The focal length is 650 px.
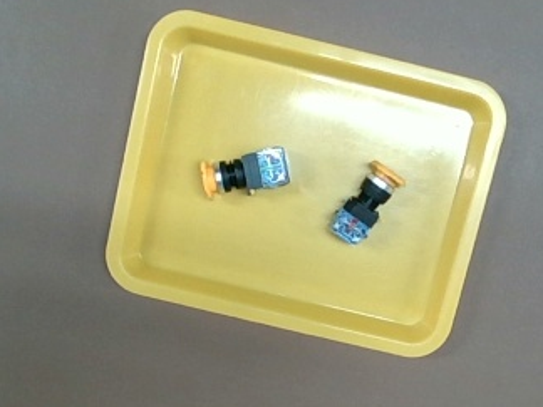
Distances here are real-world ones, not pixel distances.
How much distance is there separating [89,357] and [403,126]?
1.257 feet

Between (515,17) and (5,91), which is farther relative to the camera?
(5,91)

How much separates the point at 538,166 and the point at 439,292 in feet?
0.498

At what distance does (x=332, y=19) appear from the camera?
0.613m

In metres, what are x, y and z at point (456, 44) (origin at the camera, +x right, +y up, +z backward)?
(0.173, 0.147, -0.603)

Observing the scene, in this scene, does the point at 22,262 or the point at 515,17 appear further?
the point at 22,262

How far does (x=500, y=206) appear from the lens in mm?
607

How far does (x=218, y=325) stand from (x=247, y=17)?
295mm

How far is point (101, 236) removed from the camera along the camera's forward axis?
645 millimetres

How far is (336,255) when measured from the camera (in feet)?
2.053

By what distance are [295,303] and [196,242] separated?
11.3cm

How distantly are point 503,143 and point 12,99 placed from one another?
1.536 ft

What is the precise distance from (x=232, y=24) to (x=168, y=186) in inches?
6.41

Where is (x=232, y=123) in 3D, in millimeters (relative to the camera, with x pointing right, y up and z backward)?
(-36, 75, -628)

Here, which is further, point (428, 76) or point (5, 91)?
point (5, 91)

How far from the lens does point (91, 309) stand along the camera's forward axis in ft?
2.133

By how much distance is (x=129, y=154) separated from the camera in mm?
610

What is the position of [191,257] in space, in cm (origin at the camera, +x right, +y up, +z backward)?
(-7.7, -5.3, -63.9)

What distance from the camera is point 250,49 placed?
0.611m

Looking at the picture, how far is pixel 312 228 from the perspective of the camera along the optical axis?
62.6 centimetres

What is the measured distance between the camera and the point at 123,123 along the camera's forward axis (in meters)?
0.637
